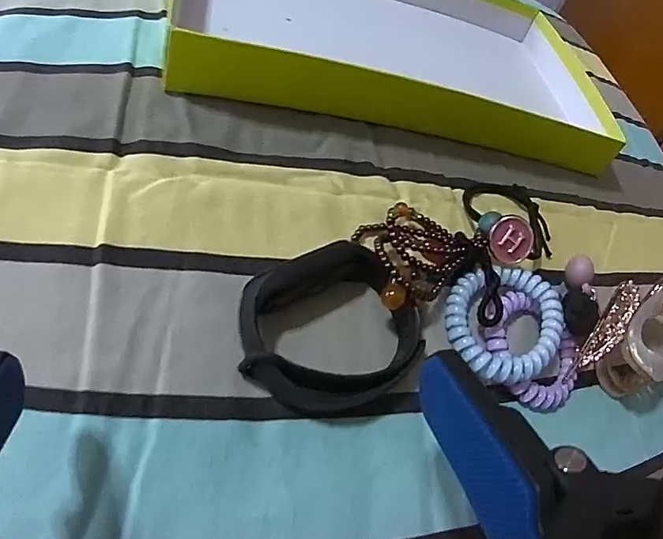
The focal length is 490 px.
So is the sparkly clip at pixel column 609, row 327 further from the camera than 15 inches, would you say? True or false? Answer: False
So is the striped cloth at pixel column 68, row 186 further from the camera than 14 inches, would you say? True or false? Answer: False
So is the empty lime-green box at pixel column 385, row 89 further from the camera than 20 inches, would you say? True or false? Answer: False
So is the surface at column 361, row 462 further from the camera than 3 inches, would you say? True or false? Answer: True
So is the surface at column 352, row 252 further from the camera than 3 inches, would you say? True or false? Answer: True
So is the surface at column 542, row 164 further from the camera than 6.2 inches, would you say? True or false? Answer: True
